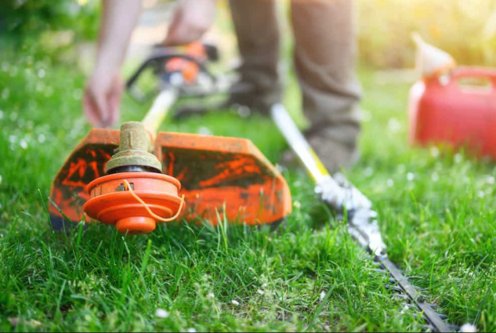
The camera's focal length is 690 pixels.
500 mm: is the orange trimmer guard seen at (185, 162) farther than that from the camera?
Yes.
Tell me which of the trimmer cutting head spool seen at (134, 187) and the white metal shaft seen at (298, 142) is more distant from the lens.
The white metal shaft.
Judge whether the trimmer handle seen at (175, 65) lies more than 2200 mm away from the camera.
No.
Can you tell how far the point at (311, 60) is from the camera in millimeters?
Approx. 1245 mm.
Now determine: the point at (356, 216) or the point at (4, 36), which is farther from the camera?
The point at (4, 36).
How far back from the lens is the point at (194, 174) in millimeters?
Approx. 910 mm.
